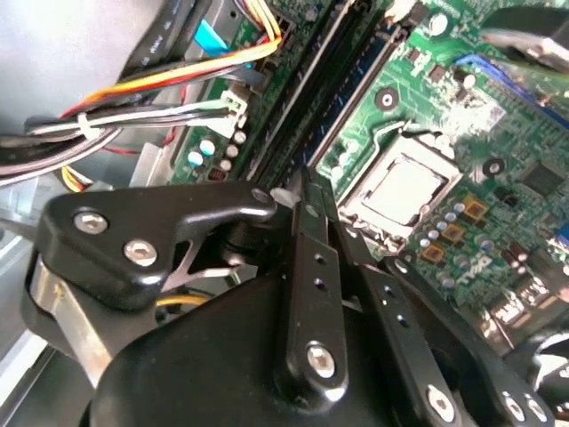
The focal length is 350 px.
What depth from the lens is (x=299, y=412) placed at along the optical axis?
6.2cm

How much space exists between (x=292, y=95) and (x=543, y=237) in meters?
0.182

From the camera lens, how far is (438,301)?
11.3cm

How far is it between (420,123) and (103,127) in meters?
0.148

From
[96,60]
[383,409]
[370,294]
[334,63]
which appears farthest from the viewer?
[96,60]

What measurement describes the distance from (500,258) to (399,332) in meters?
0.186

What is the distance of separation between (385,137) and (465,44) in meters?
0.055

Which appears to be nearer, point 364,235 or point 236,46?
point 236,46

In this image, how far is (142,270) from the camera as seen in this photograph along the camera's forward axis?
70mm

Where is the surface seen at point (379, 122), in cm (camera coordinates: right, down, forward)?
(5.0, -4.6, 18.3)

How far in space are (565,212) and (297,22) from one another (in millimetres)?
191

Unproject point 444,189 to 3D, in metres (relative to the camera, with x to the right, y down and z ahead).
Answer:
(0.090, -0.012, 0.197)

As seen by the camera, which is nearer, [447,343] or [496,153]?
[447,343]

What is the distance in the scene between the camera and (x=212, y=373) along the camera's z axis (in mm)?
62

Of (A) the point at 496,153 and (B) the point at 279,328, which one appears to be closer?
(B) the point at 279,328

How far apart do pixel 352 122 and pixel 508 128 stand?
82mm

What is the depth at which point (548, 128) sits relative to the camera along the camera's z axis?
182 mm

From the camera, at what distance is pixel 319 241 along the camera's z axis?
0.351 feet

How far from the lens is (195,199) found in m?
0.099

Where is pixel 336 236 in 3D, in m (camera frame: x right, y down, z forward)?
(0.019, 0.009, 0.125)

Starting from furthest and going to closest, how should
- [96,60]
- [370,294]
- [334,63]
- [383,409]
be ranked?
[96,60] > [334,63] > [370,294] > [383,409]

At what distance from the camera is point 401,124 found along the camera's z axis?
18.1 centimetres

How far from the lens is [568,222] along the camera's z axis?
8.35 inches
